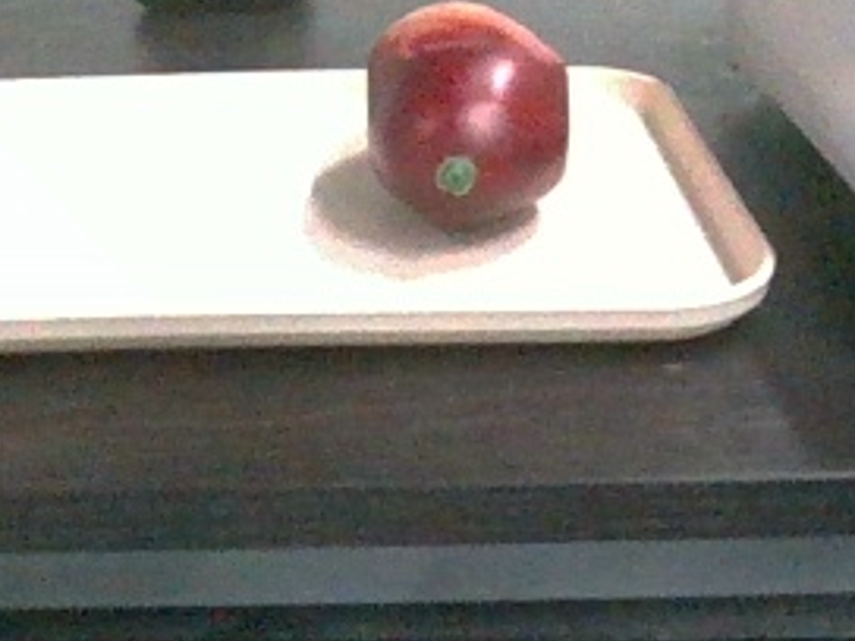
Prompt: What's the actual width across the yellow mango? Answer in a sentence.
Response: I can't find the yellow mango in this picture.

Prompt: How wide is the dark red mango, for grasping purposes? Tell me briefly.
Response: Maybe 5.7 cm.

